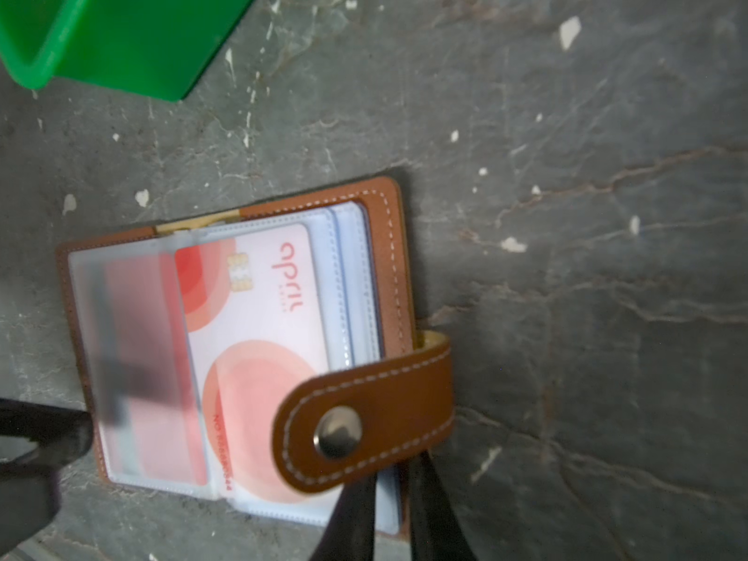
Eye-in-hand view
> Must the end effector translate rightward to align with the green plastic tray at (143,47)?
No.
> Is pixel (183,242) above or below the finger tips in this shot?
In the shot, pixel (183,242) is above the finger tips.
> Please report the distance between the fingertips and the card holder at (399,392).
Approximately 1.5 in.
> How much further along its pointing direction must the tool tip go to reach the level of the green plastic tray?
1.9 in along the approach axis.
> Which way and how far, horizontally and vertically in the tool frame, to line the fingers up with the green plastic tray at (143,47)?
It's 2.8 in to the left and 4.1 in up.
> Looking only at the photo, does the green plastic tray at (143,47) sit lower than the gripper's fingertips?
No.
